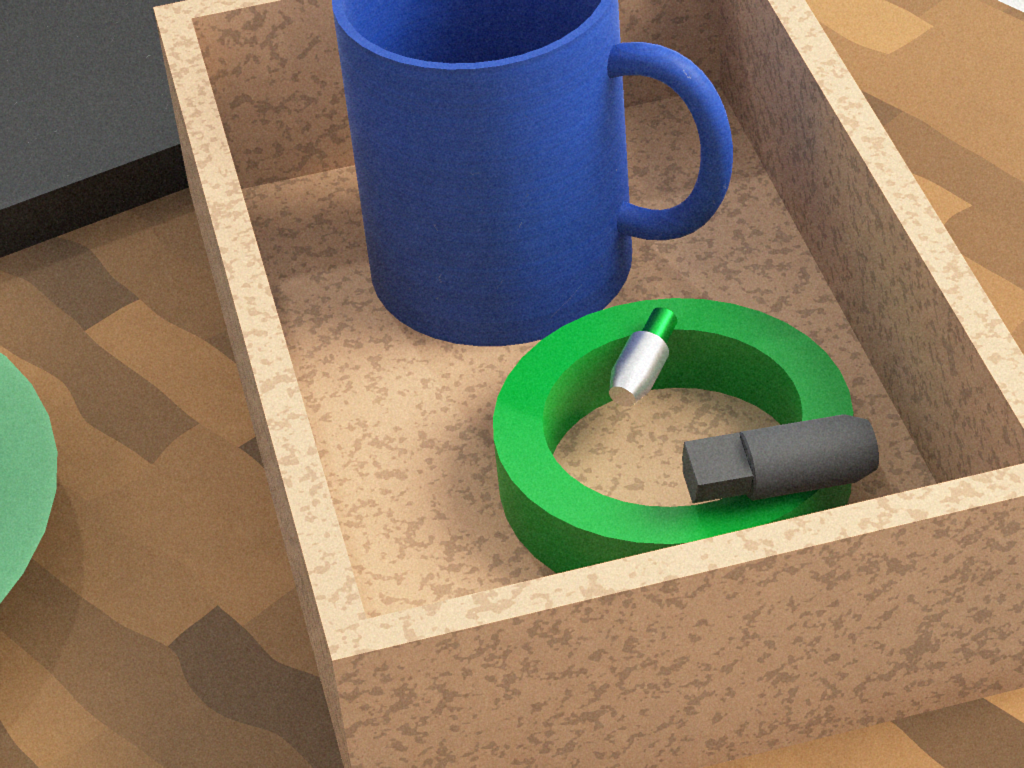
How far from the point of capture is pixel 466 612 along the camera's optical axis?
0.653 meters

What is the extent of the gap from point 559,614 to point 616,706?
41 millimetres

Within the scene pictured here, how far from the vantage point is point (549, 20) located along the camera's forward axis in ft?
2.773

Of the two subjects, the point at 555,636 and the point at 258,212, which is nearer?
the point at 555,636

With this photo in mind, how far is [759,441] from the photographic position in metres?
0.732

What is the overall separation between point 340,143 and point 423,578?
201 millimetres

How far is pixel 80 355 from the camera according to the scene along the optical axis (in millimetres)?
852

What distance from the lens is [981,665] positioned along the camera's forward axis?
70.8 centimetres

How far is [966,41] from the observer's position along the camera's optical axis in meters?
0.944

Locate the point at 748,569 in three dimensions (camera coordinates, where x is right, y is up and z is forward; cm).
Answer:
(5.9, -4.6, 66.1)

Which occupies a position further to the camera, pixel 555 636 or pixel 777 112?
pixel 777 112

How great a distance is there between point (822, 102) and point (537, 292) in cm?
10.6

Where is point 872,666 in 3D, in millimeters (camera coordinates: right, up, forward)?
(95, -75, 697)

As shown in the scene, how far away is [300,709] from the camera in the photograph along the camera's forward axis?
0.733m

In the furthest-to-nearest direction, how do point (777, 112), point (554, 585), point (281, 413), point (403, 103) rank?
point (777, 112) → point (403, 103) → point (281, 413) → point (554, 585)

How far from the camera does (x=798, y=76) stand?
825mm
